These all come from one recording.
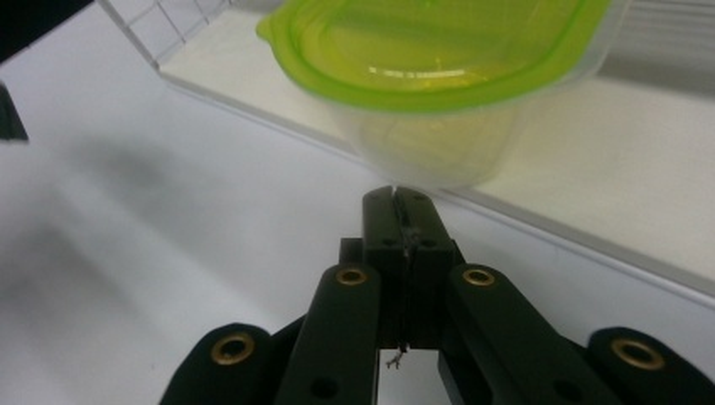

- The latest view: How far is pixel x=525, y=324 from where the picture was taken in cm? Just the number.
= 6.1
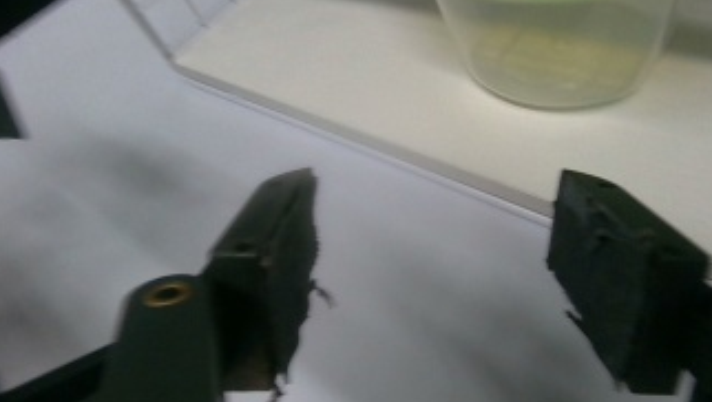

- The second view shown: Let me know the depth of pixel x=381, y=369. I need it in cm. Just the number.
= 15.0
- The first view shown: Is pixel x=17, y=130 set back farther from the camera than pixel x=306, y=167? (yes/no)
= no
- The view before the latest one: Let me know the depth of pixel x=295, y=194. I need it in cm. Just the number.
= 18.5
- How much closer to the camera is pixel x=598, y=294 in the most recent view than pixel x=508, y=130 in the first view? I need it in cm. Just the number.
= 7.7
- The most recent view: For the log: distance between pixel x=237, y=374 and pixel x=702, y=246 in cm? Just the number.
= 12.8
